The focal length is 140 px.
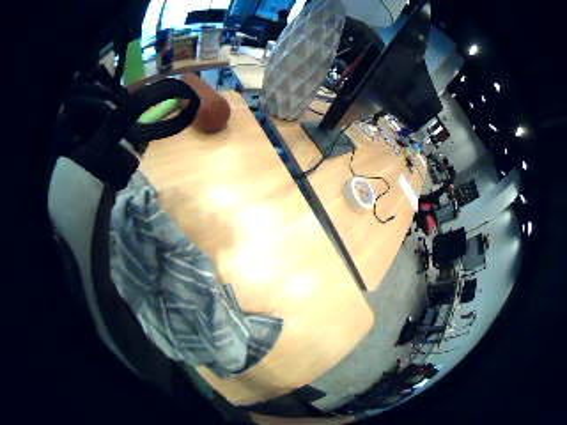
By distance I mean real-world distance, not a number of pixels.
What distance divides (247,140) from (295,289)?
308mm

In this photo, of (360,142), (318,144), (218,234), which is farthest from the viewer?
(360,142)

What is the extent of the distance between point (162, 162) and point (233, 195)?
162 millimetres

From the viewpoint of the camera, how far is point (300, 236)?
0.786ft

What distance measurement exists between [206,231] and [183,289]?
93mm

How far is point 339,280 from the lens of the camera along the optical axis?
228mm

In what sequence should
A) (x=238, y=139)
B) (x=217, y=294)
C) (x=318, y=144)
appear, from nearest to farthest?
1. (x=217, y=294)
2. (x=238, y=139)
3. (x=318, y=144)

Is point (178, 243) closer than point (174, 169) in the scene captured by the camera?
Yes

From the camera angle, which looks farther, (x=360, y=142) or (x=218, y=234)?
(x=360, y=142)

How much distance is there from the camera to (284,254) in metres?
0.218

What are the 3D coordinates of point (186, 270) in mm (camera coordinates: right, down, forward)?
(-132, 102, 141)

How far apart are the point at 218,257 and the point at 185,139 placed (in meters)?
0.247

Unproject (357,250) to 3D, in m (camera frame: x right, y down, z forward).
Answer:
(0.182, 0.147, 0.313)

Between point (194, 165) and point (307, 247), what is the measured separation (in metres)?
0.258

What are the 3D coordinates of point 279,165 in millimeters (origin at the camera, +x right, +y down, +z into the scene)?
(-15, -59, 286)

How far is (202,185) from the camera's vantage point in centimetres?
21.5

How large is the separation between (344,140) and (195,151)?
1.574 ft

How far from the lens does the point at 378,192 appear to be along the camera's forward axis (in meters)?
0.450

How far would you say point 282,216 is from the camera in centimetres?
24.2

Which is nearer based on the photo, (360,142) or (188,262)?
(188,262)

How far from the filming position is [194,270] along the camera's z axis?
145 mm

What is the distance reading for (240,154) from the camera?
0.265 m

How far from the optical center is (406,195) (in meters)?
0.535
